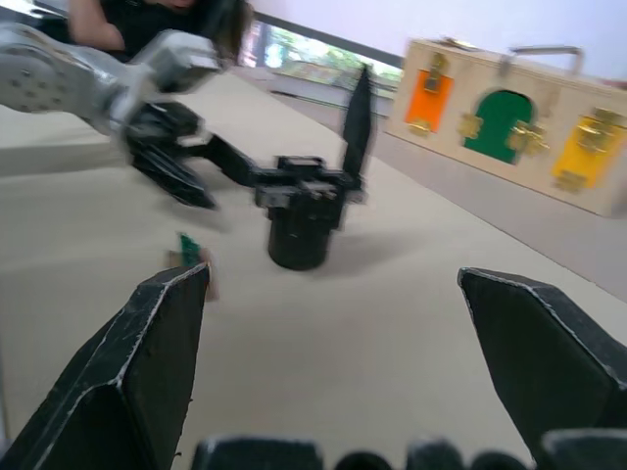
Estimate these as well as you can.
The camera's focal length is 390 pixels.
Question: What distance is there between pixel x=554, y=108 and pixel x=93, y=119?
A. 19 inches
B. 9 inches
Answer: A. 19 inches

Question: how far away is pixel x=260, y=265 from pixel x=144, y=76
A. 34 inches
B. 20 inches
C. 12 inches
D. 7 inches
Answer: D. 7 inches

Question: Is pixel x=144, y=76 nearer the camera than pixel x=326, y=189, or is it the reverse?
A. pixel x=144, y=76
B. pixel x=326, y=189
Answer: B. pixel x=326, y=189

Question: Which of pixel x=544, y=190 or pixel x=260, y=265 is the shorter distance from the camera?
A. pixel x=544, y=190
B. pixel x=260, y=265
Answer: B. pixel x=260, y=265

